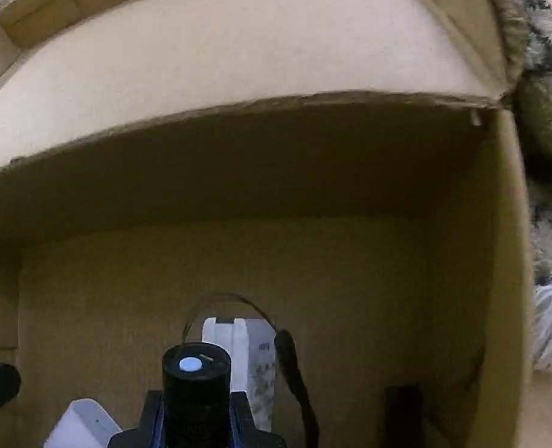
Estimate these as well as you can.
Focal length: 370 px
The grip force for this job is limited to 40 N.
If I'm looking through this camera, how far away is the spot @ (198, 435), in inches?
3.5 inches
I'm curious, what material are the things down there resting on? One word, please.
Cardboard
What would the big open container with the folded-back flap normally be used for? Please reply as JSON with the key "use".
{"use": "storing or shipping things"}
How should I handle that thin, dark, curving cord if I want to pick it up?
Lift it gently and avoid tugging or sharply bending it.
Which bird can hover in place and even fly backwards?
A hummingbird can hover in place and fly backwards.
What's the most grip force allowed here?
The grip force is limited to 40 N.
Camera distance of the point at (438, 395), in inches?
5.4 inches
